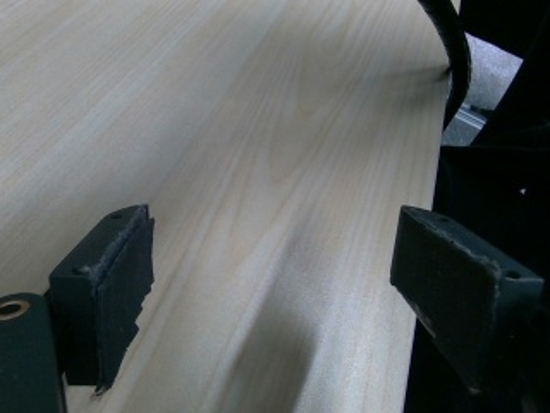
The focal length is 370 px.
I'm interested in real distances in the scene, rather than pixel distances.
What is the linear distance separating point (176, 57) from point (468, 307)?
153 mm

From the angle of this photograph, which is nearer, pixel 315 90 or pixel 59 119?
pixel 59 119

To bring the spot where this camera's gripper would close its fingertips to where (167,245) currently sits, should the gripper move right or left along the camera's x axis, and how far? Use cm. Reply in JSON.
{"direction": "left", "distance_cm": 3.6}

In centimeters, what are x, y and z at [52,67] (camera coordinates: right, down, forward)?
(-9.2, -5.7, 14.5)

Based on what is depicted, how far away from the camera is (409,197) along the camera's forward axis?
0.168 meters

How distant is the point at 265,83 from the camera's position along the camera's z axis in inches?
6.98

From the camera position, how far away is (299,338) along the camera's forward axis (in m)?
0.122

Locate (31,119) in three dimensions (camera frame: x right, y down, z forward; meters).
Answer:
(-0.091, -0.033, 0.130)

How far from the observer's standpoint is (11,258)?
106mm

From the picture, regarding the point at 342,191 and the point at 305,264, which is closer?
the point at 305,264

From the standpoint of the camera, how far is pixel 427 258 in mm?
87

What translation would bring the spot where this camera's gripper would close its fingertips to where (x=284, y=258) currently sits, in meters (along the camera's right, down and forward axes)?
(0.004, 0.012, 0.022)

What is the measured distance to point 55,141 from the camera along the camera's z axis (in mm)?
129

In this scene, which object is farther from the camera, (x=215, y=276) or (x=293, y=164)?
(x=293, y=164)

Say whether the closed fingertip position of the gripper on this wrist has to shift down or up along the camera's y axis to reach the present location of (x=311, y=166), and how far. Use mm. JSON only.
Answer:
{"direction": "up", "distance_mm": 24}

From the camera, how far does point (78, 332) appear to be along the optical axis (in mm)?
63

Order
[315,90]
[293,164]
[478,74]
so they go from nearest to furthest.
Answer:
[293,164], [315,90], [478,74]

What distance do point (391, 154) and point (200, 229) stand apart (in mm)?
99

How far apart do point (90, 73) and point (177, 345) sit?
11.6 cm

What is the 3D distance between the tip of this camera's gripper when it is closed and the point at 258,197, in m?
0.034

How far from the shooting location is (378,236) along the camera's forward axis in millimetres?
153

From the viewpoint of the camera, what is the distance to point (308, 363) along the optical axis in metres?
0.119

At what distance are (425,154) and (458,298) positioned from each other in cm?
12.2

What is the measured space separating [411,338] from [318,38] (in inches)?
6.21

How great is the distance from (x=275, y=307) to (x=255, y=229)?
29mm

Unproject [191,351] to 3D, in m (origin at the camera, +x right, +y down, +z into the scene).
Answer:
(-0.025, 0.044, 0.110)

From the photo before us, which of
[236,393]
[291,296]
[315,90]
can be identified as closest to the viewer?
[236,393]
